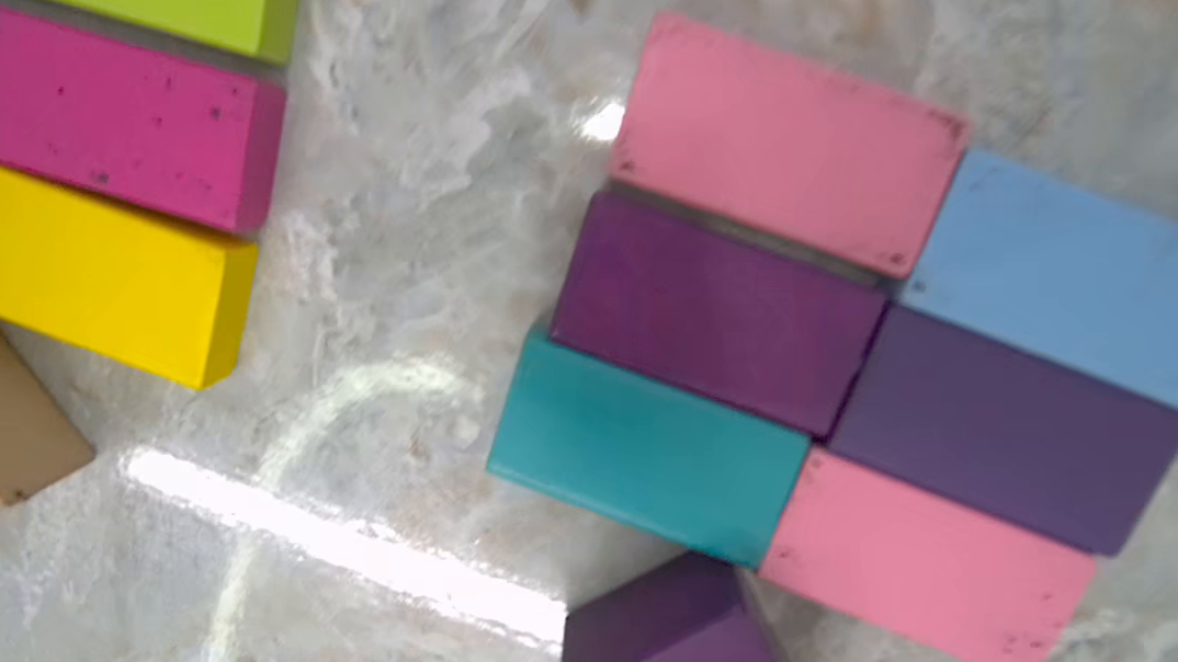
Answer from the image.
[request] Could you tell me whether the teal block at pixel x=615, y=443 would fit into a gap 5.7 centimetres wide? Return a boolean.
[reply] True
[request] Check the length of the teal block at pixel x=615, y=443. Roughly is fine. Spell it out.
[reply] Six centimetres
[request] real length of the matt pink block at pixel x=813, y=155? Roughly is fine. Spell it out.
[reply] Six centimetres
